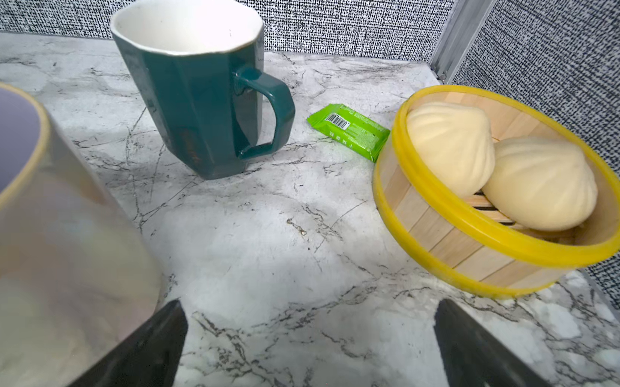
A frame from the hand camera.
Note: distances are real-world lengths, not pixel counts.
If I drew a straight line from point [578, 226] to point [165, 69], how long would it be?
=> The distance is about 28.4 cm.
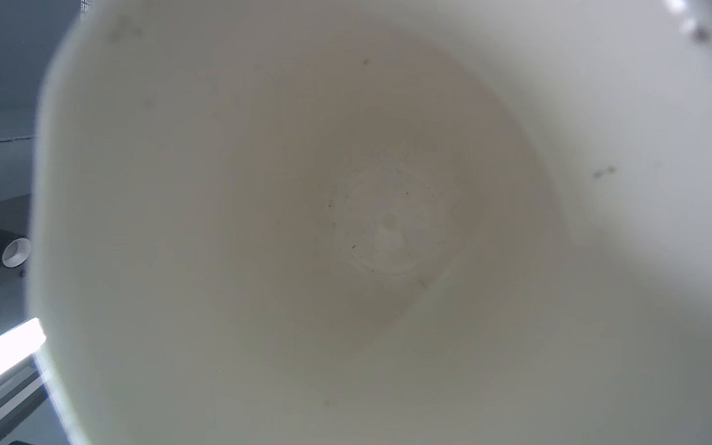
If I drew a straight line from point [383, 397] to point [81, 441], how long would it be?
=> The distance is about 8.6 cm.
